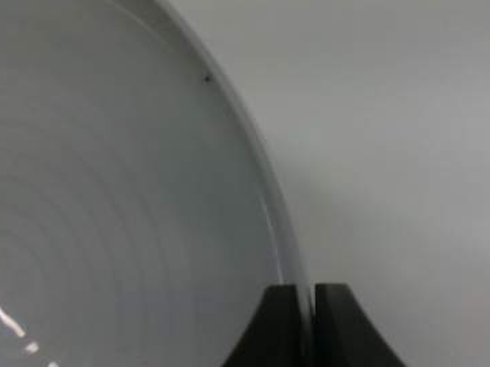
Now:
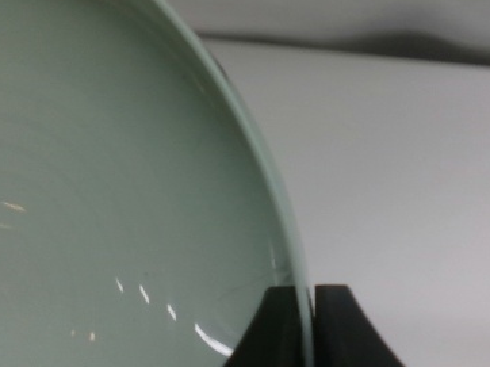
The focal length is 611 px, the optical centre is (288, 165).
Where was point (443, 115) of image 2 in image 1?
out of view
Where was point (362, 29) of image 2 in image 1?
out of view
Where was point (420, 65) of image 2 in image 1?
out of view
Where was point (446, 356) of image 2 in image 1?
out of view
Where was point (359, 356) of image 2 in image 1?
on the gripper
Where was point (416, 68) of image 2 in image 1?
out of view
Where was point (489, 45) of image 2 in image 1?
out of view
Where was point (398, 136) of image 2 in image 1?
out of view
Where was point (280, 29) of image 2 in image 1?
out of view
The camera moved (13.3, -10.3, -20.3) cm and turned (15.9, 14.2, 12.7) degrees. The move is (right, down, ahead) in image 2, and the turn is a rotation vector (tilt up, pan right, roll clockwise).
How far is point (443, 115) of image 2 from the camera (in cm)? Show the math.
Same point in image 1: out of view, so can't triangulate
Depth ~ 46.8 cm
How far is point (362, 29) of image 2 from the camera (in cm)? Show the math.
Same point in image 1: out of view, so can't triangulate
Depth ~ 48.2 cm
